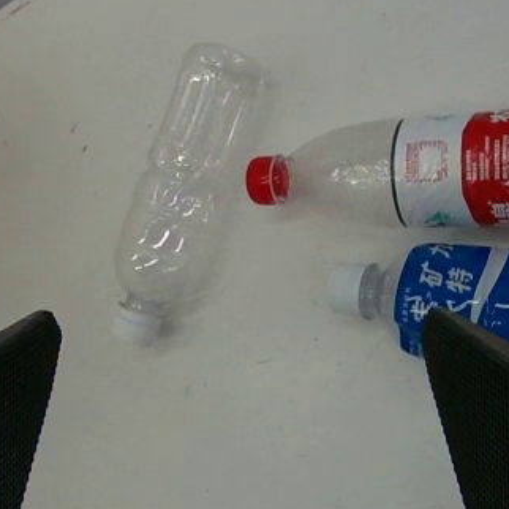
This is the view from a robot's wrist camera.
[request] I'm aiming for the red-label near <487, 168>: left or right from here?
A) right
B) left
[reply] A
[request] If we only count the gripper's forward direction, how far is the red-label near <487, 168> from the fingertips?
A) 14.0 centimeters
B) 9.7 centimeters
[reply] A
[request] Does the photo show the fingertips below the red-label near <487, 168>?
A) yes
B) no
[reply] A
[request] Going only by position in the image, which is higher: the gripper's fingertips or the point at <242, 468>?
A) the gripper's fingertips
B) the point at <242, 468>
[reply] A
